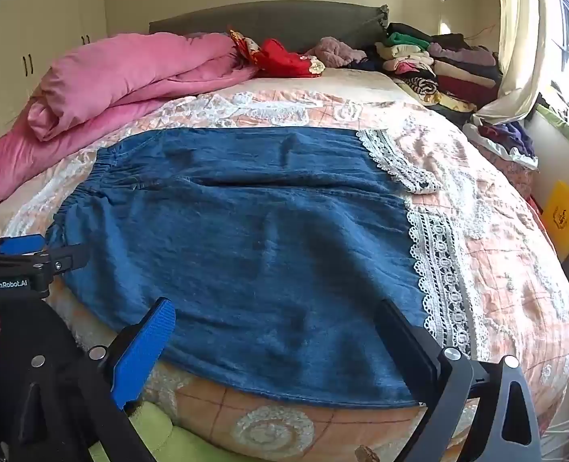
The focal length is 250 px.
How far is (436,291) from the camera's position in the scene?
0.18m

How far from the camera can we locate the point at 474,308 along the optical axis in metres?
0.16

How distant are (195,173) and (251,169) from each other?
0.07 metres

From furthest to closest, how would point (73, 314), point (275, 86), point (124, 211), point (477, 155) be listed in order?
point (275, 86) > point (477, 155) > point (124, 211) > point (73, 314)

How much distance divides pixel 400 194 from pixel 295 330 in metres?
0.20

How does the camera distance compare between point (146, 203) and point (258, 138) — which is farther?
point (258, 138)

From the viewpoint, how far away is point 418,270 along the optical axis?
0.646 ft

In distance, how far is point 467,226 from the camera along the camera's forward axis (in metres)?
0.24

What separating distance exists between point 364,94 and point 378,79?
1.766 feet

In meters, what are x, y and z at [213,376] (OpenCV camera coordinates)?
(-0.050, 0.106, 0.151)

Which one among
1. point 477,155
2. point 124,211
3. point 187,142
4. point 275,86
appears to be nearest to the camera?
point 124,211

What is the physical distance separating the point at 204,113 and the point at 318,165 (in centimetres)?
36.8

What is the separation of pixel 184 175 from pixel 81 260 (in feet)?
0.54

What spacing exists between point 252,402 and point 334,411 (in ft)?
0.20

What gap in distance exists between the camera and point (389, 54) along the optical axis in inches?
50.60

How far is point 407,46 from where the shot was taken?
1180 millimetres

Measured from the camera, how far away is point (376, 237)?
0.22 meters

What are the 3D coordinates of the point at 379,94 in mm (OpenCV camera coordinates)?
(363, -513, 777)

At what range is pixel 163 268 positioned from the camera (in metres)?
0.20

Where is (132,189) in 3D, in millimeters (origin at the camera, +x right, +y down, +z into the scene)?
(-204, -57, 283)

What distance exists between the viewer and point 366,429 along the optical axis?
5.14 inches

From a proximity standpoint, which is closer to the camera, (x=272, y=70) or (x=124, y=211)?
(x=124, y=211)
